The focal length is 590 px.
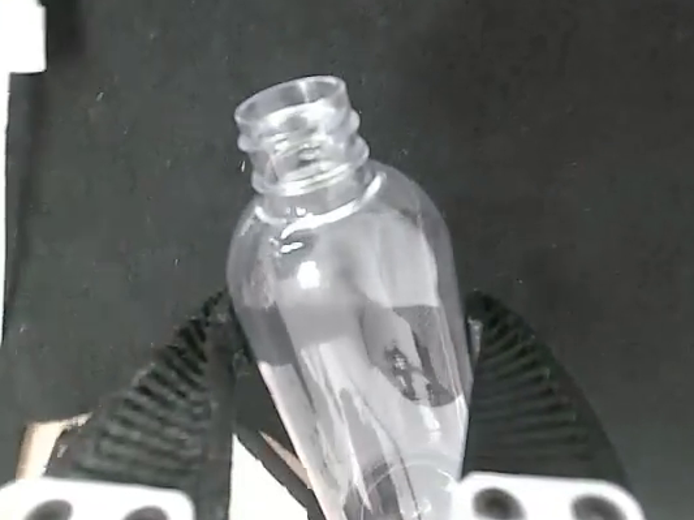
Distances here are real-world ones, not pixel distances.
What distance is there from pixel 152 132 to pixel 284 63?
4.5 centimetres

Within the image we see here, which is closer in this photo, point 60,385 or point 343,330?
point 343,330

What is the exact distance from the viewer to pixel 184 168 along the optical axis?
7.13 inches

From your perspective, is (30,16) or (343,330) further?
(30,16)

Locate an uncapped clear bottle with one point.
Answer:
(344, 226)

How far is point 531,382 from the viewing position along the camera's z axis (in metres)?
0.102

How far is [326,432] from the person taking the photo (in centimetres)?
12.6

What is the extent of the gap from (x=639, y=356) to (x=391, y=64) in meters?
0.140

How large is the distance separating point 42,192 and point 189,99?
0.056 metres

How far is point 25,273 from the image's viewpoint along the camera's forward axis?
19.5 cm

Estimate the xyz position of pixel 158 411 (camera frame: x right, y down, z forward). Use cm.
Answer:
(-3.1, 2.4, 9.7)

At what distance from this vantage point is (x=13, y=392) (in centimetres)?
21.3

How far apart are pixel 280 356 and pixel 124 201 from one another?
9.5 cm

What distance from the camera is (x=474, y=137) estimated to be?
18.0 cm

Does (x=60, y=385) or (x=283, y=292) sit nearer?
(x=283, y=292)

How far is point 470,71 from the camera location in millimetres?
172

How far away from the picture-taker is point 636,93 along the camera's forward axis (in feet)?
0.586

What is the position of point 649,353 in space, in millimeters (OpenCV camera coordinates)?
(110, 34, 218)
